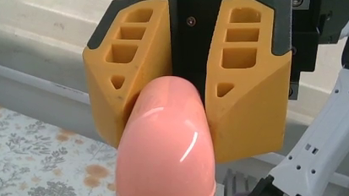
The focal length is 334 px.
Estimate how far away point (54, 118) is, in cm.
90.2
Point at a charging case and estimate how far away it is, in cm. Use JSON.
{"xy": [167, 178], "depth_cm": 6.1}
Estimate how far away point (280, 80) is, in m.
0.10
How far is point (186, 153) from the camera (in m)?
0.06
